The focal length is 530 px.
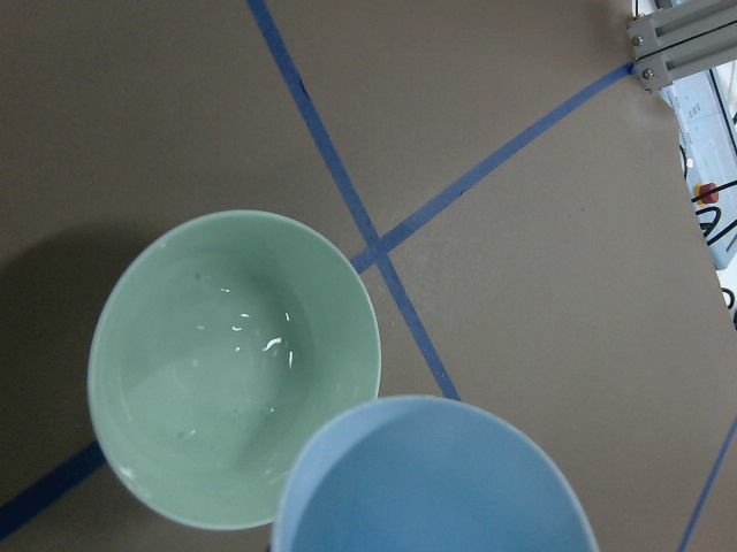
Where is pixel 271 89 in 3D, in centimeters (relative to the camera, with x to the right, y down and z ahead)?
(-5.0, -9.5, 27.3)

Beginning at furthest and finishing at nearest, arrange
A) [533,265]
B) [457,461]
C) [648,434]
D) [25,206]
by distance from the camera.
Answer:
[648,434], [533,265], [25,206], [457,461]

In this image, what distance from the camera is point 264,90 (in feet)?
0.886

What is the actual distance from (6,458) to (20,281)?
0.215 ft

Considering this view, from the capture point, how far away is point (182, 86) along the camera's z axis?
0.245 meters

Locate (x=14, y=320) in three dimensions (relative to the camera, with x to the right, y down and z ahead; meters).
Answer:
(-0.133, 0.017, 0.199)

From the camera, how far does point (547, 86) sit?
0.421 meters

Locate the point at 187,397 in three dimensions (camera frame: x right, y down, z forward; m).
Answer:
(-0.079, 0.054, 0.232)

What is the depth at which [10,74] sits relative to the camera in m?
0.204

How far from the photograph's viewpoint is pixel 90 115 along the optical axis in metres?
0.221

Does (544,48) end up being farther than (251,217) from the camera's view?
Yes

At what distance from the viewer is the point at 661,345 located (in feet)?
1.633

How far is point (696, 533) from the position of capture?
505 mm

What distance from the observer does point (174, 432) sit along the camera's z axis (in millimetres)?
226

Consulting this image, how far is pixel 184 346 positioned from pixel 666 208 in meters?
0.487

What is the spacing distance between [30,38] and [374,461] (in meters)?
0.208

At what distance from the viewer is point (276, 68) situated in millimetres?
276

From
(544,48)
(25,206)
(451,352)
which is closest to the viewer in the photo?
(25,206)

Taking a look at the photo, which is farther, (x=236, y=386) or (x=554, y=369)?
(x=554, y=369)

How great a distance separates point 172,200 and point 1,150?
0.214 feet

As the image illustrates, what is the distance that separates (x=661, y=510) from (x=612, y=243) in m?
0.243

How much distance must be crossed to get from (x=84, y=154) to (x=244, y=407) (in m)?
0.129

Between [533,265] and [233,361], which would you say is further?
[533,265]
